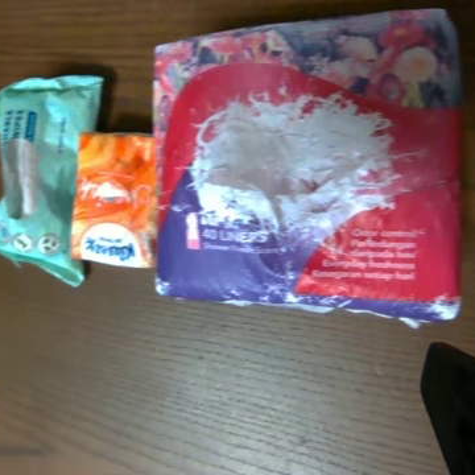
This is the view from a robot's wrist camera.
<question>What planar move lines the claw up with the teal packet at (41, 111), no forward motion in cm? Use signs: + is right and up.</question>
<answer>[-8.8, 3.4]</answer>
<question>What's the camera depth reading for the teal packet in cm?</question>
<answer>24.4</answer>
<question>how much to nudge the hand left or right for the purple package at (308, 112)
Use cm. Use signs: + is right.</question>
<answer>4.6</answer>
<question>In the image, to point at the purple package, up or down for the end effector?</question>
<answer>up</answer>
